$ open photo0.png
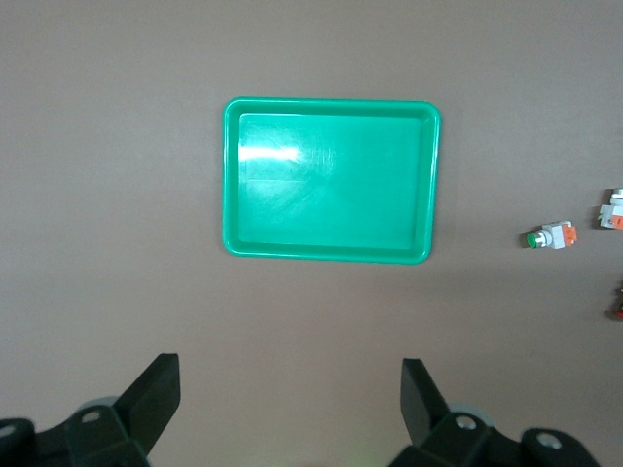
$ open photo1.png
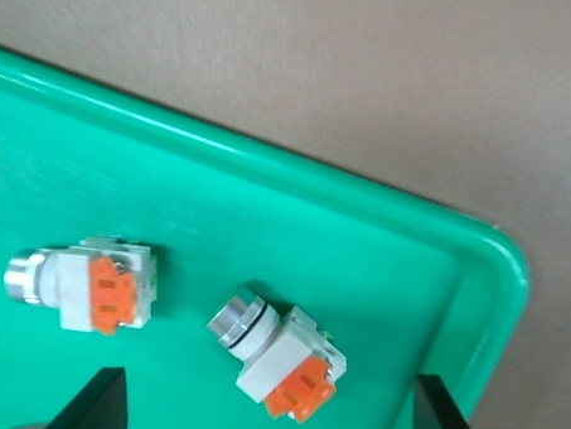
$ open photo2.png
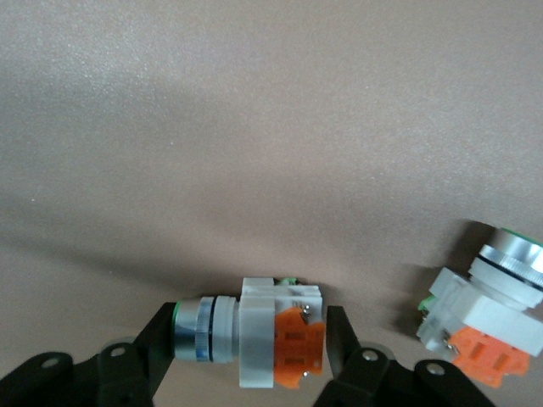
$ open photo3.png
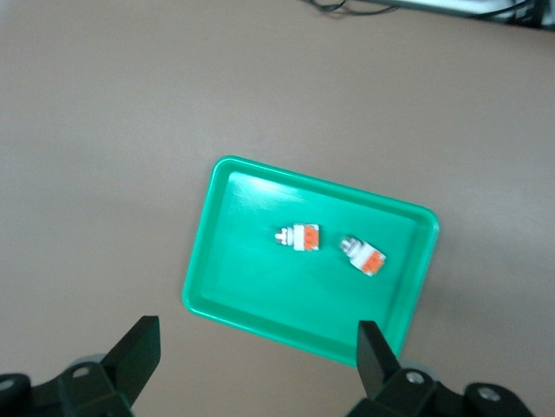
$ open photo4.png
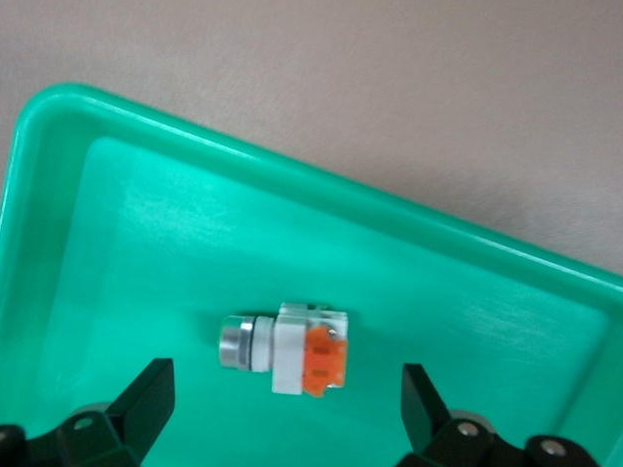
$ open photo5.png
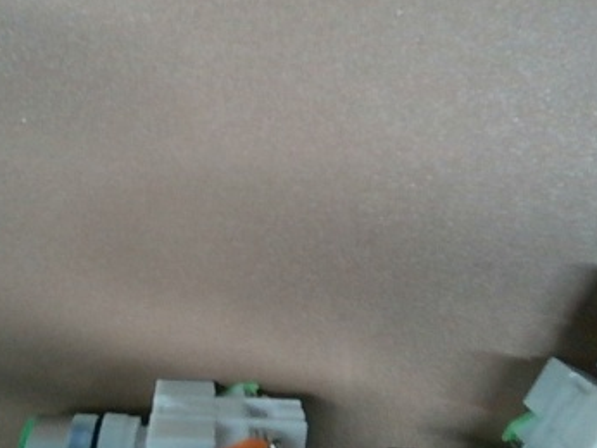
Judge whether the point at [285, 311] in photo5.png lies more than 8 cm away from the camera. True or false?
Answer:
true
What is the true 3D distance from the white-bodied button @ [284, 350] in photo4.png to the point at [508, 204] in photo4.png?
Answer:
roughly 13.5 cm
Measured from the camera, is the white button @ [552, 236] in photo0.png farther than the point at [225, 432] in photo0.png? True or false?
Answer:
false
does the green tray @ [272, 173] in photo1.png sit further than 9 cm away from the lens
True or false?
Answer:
true
